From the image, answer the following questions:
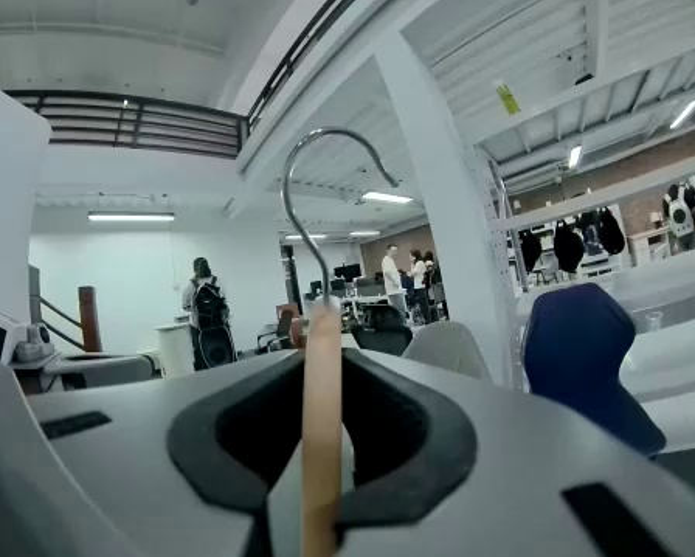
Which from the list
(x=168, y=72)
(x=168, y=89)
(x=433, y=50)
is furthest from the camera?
(x=168, y=89)

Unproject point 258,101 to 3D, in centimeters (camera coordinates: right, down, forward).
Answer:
(-124.0, -243.9, 255.5)

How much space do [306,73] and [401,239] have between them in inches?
174.88

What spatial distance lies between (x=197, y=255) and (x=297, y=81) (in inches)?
120.04

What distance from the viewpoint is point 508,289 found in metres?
0.928

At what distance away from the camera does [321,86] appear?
1.404 m

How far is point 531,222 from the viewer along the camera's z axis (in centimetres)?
81.9

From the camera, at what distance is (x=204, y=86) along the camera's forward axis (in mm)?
2450

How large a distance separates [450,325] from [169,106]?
12.724ft

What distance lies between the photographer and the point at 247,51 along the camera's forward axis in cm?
215.1

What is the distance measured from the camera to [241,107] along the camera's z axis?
9.269ft

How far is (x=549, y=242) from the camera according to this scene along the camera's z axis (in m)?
4.455

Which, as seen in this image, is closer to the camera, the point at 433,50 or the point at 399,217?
the point at 433,50

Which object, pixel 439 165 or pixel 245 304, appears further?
pixel 245 304

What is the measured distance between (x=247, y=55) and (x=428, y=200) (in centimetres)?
343.5

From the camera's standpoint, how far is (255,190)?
2.808 meters

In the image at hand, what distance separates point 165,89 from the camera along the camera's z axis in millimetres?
2240

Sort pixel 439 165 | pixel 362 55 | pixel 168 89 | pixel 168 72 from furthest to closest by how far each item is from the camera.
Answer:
pixel 168 89 > pixel 168 72 > pixel 362 55 > pixel 439 165

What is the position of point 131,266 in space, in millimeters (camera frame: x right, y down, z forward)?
(-3163, -60, 2675)

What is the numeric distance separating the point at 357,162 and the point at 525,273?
257.0cm

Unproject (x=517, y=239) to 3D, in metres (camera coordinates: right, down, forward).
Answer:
(1.091, -0.213, 1.321)

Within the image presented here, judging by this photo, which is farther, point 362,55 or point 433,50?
point 433,50

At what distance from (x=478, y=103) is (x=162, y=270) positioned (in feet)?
15.574
